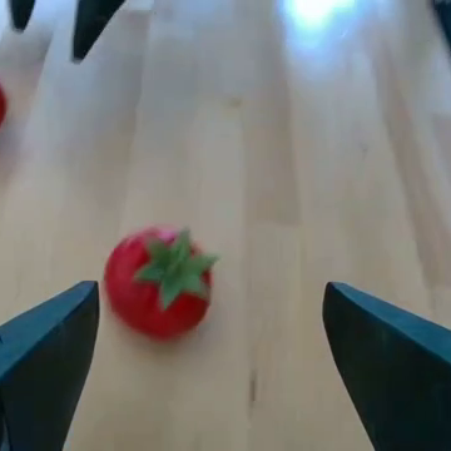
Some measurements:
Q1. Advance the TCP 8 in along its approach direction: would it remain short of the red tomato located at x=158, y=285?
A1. No.

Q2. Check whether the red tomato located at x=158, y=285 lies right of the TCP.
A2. No.

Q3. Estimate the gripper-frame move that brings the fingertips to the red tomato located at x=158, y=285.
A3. Left by 0.9 in, then down by 2.2 in, then forward by 4.6 in.

